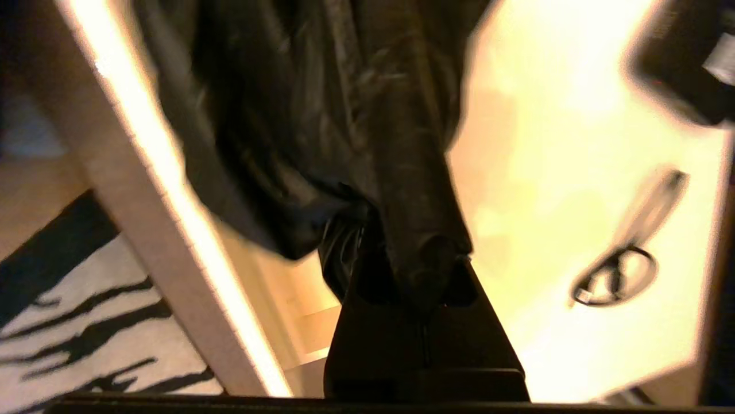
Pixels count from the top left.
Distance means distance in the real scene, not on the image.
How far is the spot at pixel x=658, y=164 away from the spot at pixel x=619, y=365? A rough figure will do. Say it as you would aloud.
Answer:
Twenty-four centimetres.
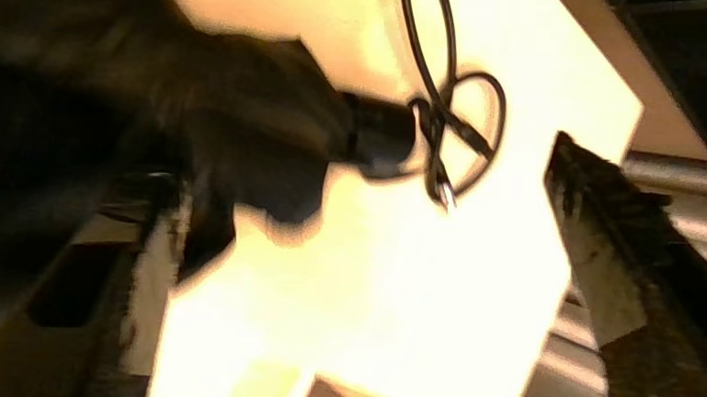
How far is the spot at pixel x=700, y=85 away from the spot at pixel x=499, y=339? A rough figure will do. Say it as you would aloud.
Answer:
Thirty-seven centimetres.
